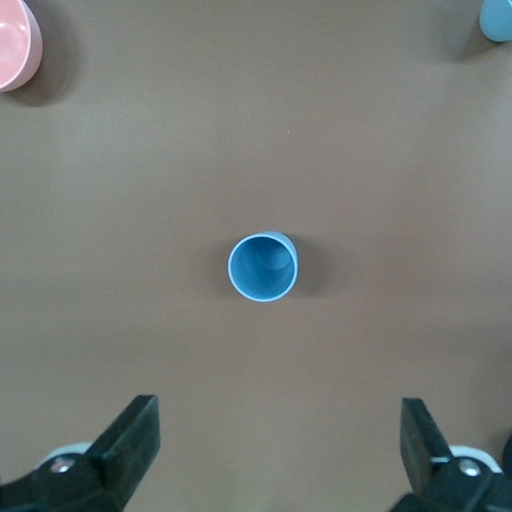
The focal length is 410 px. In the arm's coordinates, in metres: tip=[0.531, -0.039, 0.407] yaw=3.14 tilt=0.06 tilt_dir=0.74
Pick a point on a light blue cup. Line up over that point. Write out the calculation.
Light blue cup: at (264, 260)
Where the gripper would land: (313, 254)
Gap right in the image ≈ -0.068 m
Gap up in the image ≈ -0.008 m
Image right, in the arm's axes = (cos(yaw), sin(yaw)) = (cos(3.14), sin(3.14)) = (-1.000, 0.002)
Image up, in the arm's axes = (-sin(yaw), cos(yaw)) = (-0.002, -1.000)
Move = gap right * image right + gap up * image up = -0.068 * (-1.000, 0.002) + (-0.008) * (-0.002, -1.000) = (0.068, 0.008) m
Goal = tip + move = (0.531, -0.039) + (0.068, 0.008) = (0.599, -0.031) m
Distance to move = sqrt(0.068^2 + 0.008^2) = 0.068 m
Already lined up (within 0.02 m)? 0.068 >= 0.02, so no
